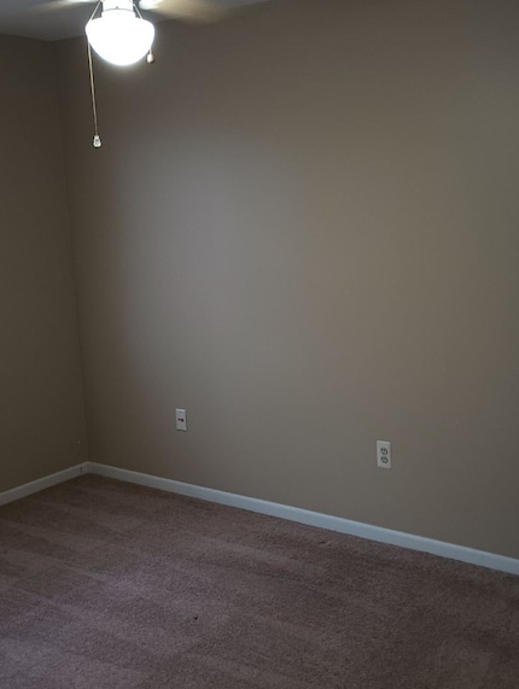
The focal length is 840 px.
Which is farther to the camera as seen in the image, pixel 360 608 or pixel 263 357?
pixel 263 357

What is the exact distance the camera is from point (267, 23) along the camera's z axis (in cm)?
380

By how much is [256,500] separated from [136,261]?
1.43 meters

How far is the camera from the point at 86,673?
299 cm

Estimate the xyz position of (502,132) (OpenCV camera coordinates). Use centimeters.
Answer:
(95, -83, 323)

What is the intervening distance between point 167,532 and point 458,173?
86.8 inches

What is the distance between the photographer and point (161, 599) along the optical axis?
349 centimetres

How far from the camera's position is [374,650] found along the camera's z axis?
3004 mm

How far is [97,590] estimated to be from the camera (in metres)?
3.61

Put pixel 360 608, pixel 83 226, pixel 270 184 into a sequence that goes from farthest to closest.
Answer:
pixel 83 226
pixel 270 184
pixel 360 608

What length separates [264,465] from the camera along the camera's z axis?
168 inches

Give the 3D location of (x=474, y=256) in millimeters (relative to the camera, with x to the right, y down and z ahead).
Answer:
(882, -361, 3377)

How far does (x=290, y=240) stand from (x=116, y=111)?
4.27 ft

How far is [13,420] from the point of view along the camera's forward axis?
15.3 feet

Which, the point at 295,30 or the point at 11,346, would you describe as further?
the point at 11,346

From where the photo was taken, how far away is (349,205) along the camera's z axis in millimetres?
3705

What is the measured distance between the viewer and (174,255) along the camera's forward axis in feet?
14.4

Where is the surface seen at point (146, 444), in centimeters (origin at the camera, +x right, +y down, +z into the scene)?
(-64, 57, 477)

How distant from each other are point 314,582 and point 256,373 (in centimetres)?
112

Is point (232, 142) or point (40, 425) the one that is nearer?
point (232, 142)

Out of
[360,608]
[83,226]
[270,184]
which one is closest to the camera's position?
[360,608]

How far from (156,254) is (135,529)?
143cm

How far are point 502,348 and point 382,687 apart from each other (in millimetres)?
1402
